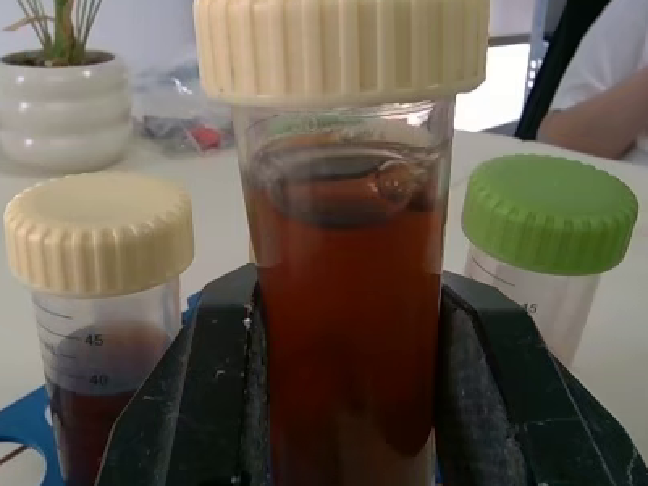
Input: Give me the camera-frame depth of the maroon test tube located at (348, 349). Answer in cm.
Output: 7.7 centimetres
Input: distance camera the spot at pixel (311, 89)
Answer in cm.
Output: 6.4 centimetres
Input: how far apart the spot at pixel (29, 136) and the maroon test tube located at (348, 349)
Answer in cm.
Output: 44.3 centimetres
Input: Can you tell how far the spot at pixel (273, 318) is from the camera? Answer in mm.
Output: 80 millimetres
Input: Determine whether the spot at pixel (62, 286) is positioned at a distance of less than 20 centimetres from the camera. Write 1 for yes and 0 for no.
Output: 1
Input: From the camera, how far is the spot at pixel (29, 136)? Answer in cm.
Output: 45.2 centimetres
